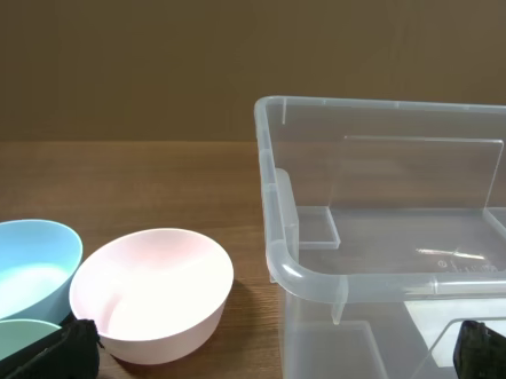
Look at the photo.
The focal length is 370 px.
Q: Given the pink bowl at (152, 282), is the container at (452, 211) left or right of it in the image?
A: right
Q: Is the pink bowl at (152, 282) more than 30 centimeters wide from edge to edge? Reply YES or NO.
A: NO
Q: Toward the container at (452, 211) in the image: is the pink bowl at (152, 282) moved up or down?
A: up
